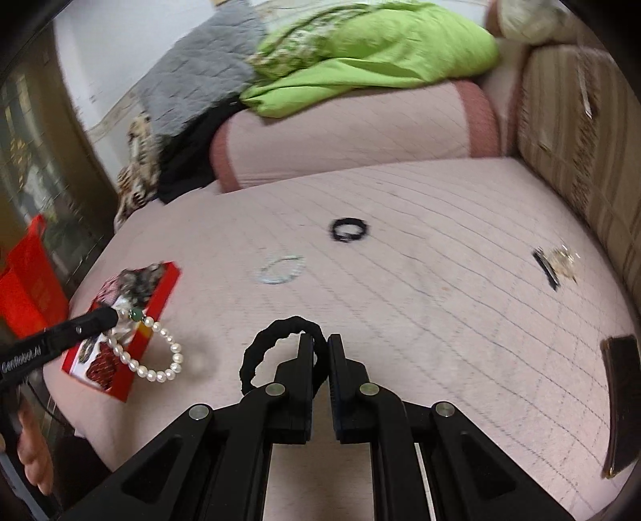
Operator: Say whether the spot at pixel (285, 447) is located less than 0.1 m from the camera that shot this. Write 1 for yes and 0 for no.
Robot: 0
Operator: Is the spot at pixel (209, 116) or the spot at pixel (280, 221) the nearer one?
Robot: the spot at pixel (280, 221)
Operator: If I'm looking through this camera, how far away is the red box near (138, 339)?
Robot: 0.286 m
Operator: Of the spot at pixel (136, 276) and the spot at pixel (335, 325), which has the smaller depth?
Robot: the spot at pixel (335, 325)
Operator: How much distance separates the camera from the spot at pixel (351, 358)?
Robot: 0.229 m
